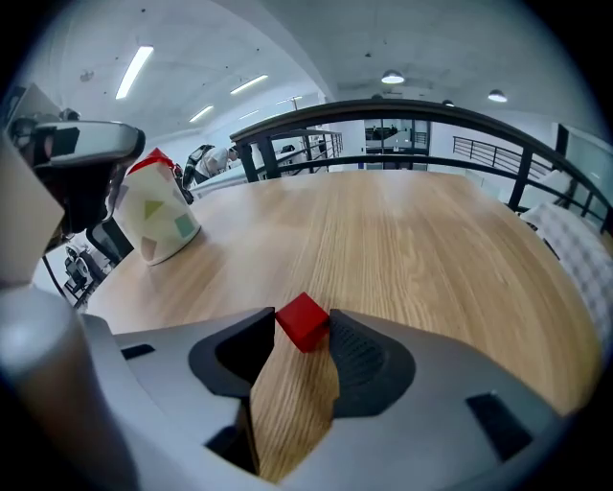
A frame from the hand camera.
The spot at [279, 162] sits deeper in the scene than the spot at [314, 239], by 32.9 inches.
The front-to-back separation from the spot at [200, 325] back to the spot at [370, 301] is 2.2 inches.
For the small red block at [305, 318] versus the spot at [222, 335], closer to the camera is the spot at [222, 335].
